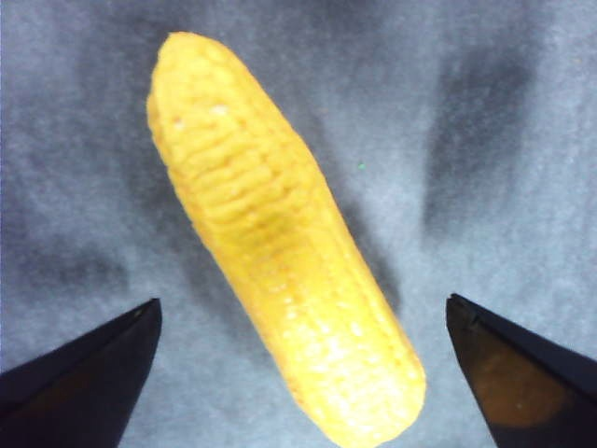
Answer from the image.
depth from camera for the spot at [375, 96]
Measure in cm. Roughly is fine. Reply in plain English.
Relative to the camera, the spot at [375, 96] sits at a depth of 15 centimetres.
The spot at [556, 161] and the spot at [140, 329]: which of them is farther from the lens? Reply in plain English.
As for the spot at [556, 161] and the spot at [140, 329], the farther away is the spot at [556, 161].
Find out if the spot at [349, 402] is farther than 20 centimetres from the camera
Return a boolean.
false
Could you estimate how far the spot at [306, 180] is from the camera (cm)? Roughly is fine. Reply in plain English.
Relative to the camera, the spot at [306, 180] sits at a depth of 12 centimetres.
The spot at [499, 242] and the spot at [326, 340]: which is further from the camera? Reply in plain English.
Given the spot at [499, 242] and the spot at [326, 340], the farther one from the lens is the spot at [499, 242].
